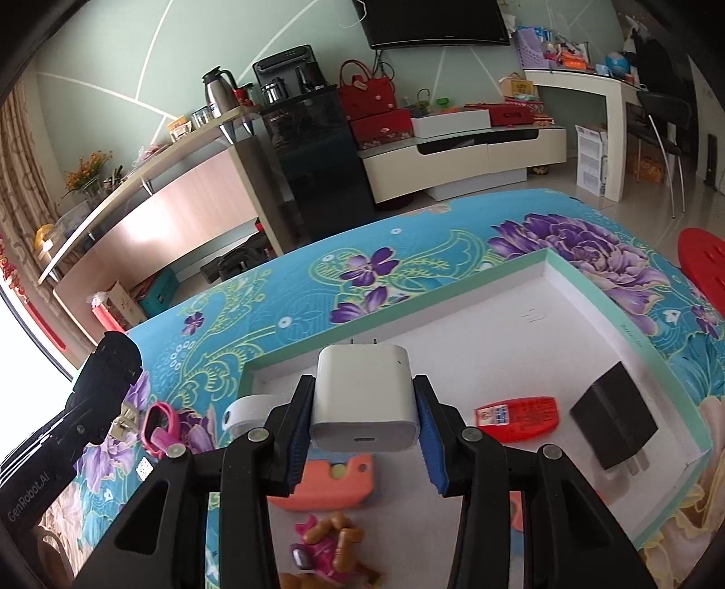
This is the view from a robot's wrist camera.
For a 20 mm opening, is the white charger narrow enough? True or false?
False
farther from camera: the tray or the white charger? Answer in a sentence.
Checking the tray against the white charger, the farther from the camera turns out to be the tray.
Tell me the distance between the white charger at pixel (362, 399) and the tray at pixel (589, 290). Answer in a sentence.
The distance separating the white charger and the tray is roughly 198 mm.
